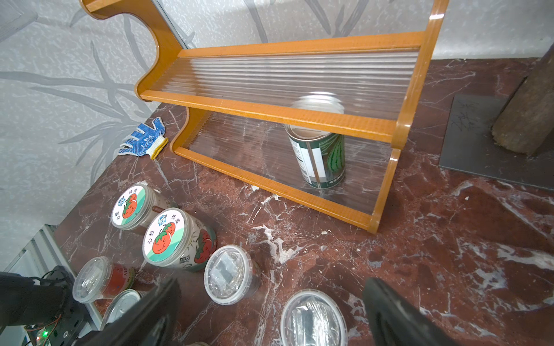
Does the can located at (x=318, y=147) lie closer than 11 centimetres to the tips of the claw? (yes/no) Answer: No.
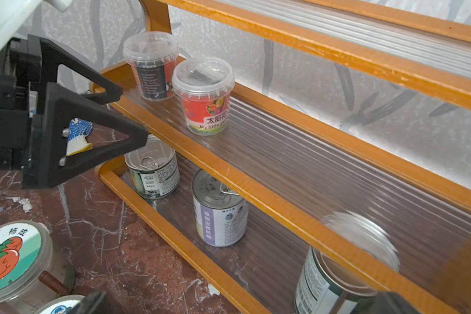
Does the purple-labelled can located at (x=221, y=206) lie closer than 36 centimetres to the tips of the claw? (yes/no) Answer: Yes.
